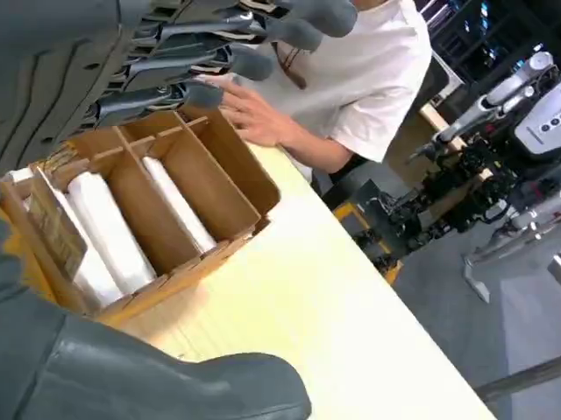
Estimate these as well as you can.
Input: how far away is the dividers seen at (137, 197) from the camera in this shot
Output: Estimated at 27.9 centimetres.
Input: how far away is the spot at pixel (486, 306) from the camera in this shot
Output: Estimated at 309.8 centimetres.
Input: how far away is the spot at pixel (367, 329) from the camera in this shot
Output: Estimated at 53.5 centimetres.
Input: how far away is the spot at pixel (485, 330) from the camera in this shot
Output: Estimated at 279.1 centimetres.
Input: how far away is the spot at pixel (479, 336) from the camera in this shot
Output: Estimated at 267.2 centimetres.
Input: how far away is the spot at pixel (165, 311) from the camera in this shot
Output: Estimated at 33.2 centimetres.
